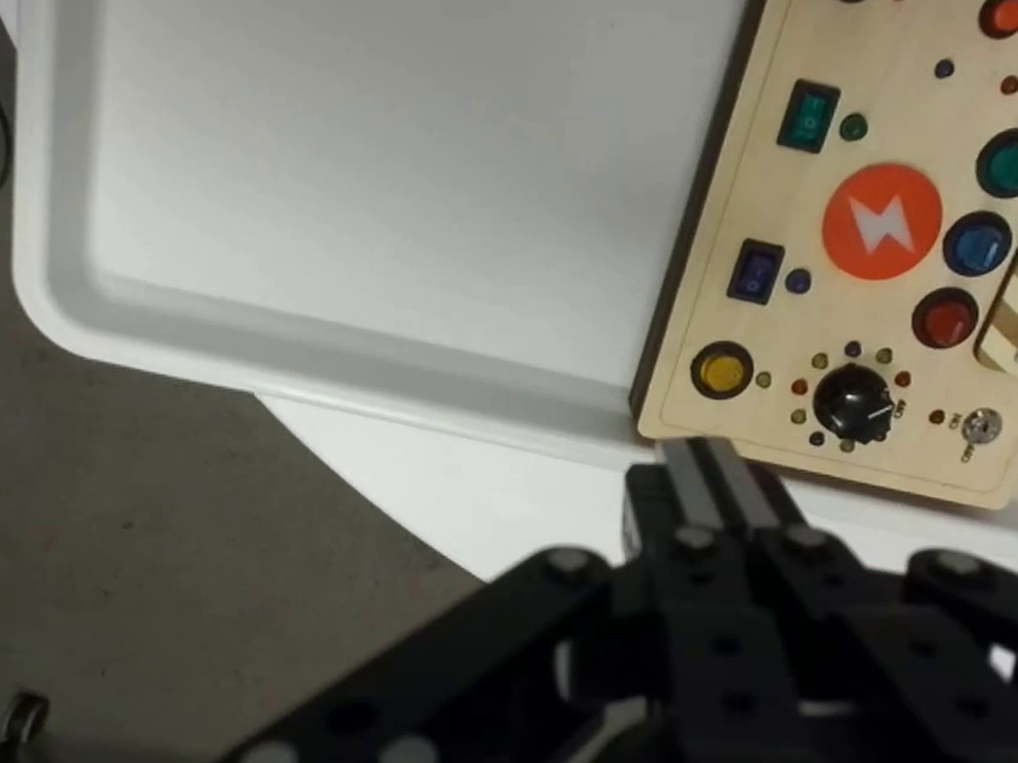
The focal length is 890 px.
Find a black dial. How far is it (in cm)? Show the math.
Pixel: (854, 404)
Opposite edges: (815, 395), (893, 411)
Apparent size = √((893 - 815)² + (411 - 395)²) = 80 px
Physical size ≈ 2.8 cm
Depth = focal length × physical size / apparent size = 890 × 2.8 / 80 = 31.1 cm
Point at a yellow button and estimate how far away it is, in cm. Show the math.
Pixel: (724, 371)
Opposite edges: (690, 371), (752, 371)
Apparent size = 752 - 690 = 62 px
Physical size ≈ 2.3 cm
Depth = focal length × physical size / apparent size = 890 × 2.3 / 62 = 33.0 cm
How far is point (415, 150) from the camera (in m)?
0.33
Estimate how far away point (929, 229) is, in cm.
30.7
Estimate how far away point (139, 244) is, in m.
0.34
